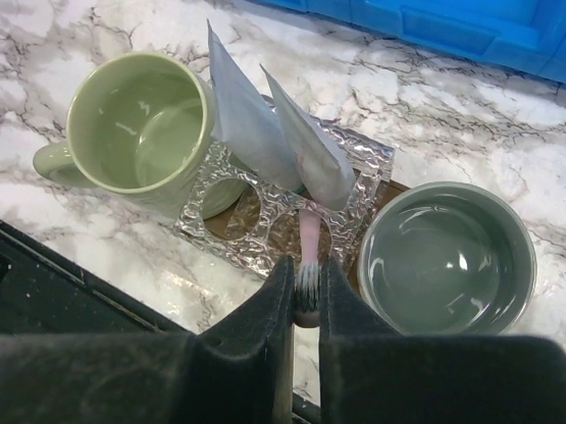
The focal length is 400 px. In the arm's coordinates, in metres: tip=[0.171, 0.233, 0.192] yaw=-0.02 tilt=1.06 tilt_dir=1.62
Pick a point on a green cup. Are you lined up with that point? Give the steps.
Green cup: pixel (141, 115)
Where the gripper would land if lowered vertically: (313, 267)
Gap right in the picture ~ -0.152 m
Gap up in the picture ~ 0.123 m
Picture right, in the arm's axes = (cos(yaw), sin(yaw)) = (cos(-0.02), sin(-0.02)) = (1.000, -0.020)
Picture up, in the arm's axes = (-sin(yaw), cos(yaw)) = (0.020, 1.000)
Move = gap right * picture right + gap up * picture up = -0.152 * (1.000, -0.020) + 0.123 * (0.020, 1.000) = (-0.150, 0.126) m
Target = tip + move = (0.171, 0.233) + (-0.150, 0.126) = (0.021, 0.359) m
Length of the move = sqrt((-0.150)**2 + 0.126**2) = 0.196 m
Lined up (within 0.02 m)? 0.196 >= 0.02, so no
